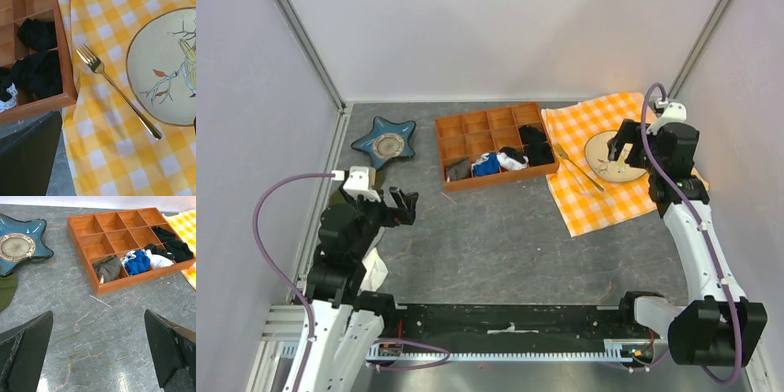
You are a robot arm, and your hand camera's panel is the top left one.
(1) How far ahead, along the approach direction, is the bird plate at column 193, row 67 from the gripper fingers, in centimeters?
Solution: Around 18.7 centimeters to go.
(2) How far do I need to slide sideways to line up with the bird plate at column 193, row 67, in centimeters?
Solution: 10.5 centimeters to the right, roughly.
